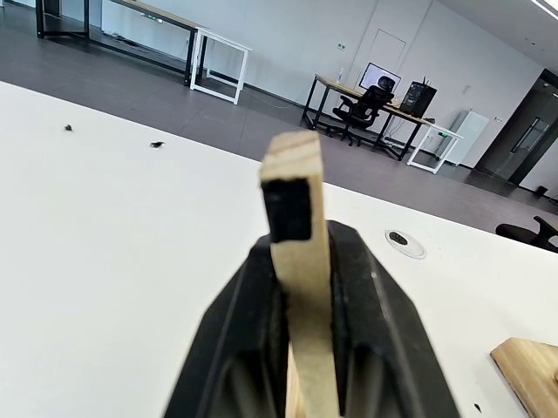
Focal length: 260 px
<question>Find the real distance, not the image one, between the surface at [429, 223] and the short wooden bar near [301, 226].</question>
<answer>47.4 centimeters</answer>
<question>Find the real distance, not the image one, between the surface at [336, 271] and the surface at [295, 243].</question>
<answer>1.2 centimeters</answer>
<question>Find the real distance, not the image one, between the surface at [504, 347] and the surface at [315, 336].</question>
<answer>26.6 centimeters</answer>
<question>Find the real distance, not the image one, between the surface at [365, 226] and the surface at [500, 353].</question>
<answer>19.1 centimeters</answer>
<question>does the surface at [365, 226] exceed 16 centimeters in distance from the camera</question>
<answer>yes</answer>
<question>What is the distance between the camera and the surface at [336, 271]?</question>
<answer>6.3 centimeters</answer>
